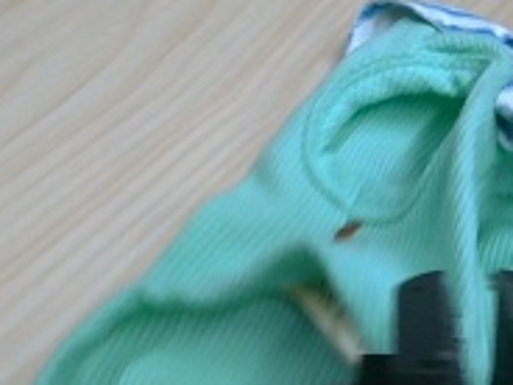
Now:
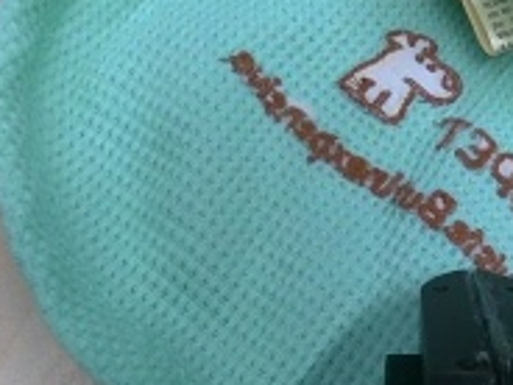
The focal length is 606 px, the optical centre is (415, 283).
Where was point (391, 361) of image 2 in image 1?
on the gripper
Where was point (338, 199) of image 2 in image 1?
out of view
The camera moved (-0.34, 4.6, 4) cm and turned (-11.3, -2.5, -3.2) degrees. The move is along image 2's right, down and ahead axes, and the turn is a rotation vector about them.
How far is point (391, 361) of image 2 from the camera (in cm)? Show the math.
Match in image 1: it moves with the camera, so can't triangulate
Depth by eye ≈ 8.6 cm
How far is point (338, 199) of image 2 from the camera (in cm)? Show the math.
Match in image 1: out of view, so can't triangulate
Depth by eye ≈ 10.0 cm
